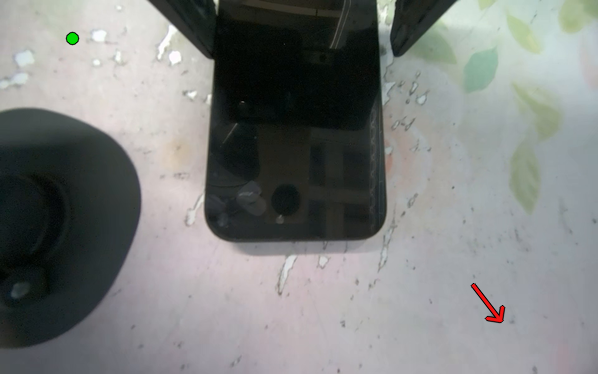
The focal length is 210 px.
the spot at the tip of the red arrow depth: 9.3 centimeters
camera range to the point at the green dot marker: 9.2 centimeters
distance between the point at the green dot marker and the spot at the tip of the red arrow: 22.2 centimeters
